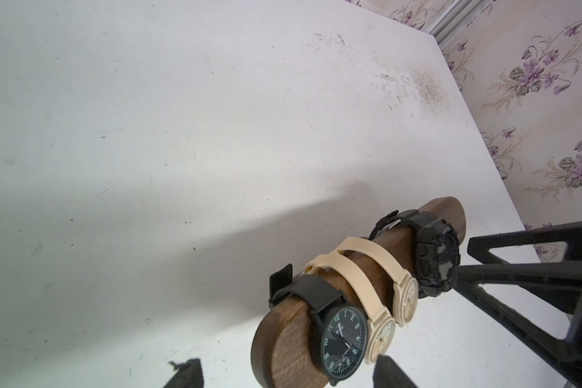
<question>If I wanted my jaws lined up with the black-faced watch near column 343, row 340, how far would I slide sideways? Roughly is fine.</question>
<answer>0.03 metres right.</answer>
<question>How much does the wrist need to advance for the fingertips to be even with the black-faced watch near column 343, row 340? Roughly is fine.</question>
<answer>0.04 metres.</answer>
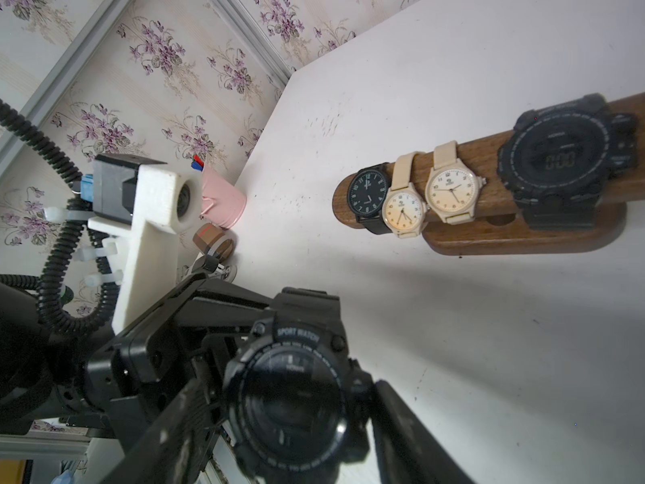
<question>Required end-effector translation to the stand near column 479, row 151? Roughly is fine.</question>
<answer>0.14 metres right, 0.06 metres up, 0.13 metres forward.</answer>
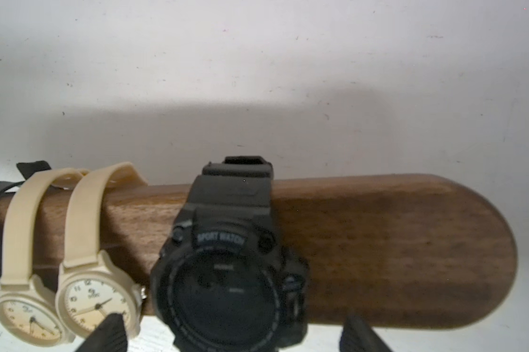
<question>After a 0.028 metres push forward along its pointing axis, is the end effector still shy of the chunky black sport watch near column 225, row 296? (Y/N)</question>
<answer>N.</answer>
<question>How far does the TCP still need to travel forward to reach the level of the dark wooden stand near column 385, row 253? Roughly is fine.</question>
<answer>0.02 metres.</answer>
